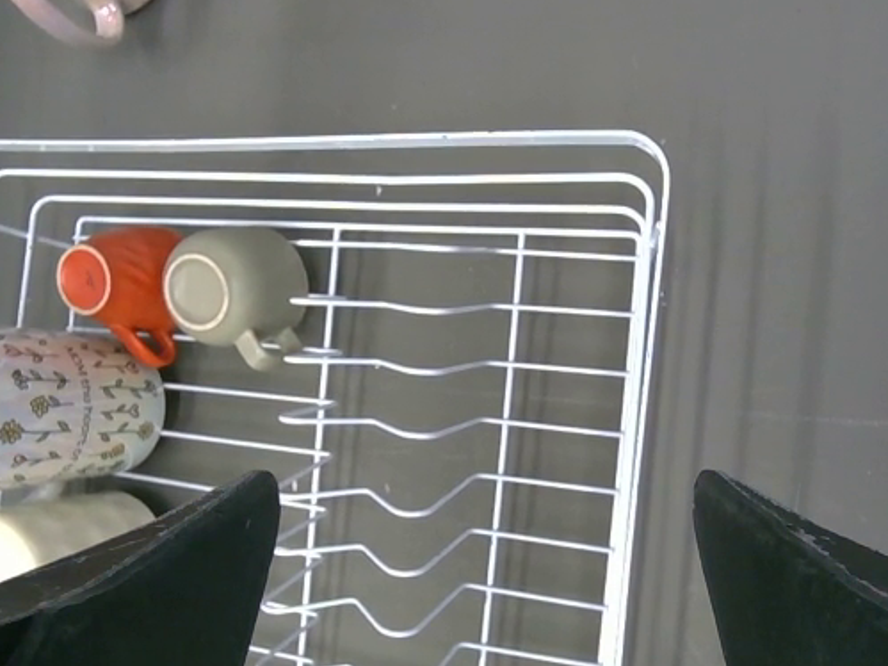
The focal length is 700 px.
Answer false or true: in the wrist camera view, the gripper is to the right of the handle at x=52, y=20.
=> True.
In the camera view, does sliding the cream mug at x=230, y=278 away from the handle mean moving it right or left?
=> Right.
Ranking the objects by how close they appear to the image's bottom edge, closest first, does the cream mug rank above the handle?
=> Yes.
